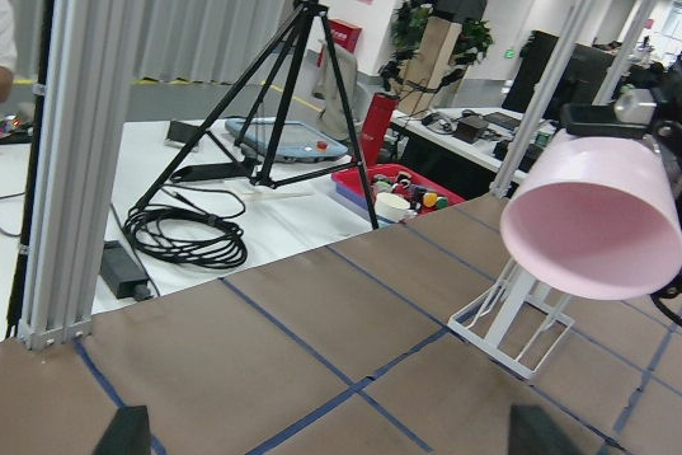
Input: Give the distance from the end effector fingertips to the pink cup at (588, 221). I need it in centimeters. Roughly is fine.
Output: About 30 cm straight-line.
